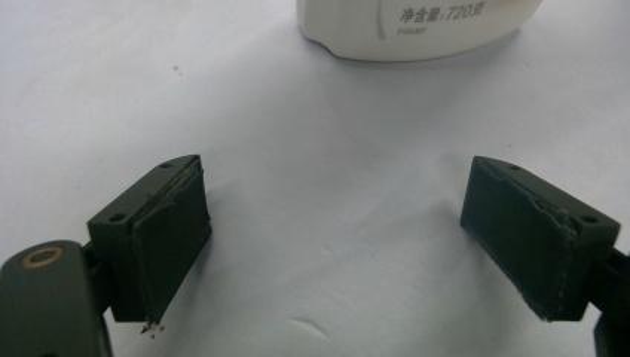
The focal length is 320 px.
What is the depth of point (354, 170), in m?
0.107
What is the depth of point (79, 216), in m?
0.099
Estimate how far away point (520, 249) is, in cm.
6.7
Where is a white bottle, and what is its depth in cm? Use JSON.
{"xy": [370, 30], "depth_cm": 11.2}
